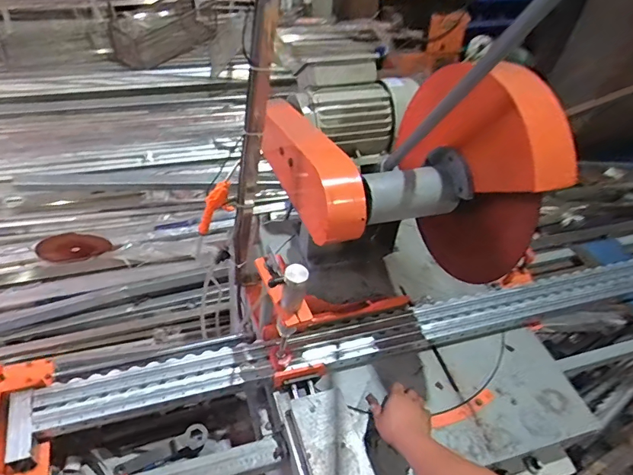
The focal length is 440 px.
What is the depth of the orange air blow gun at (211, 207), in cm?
83.6
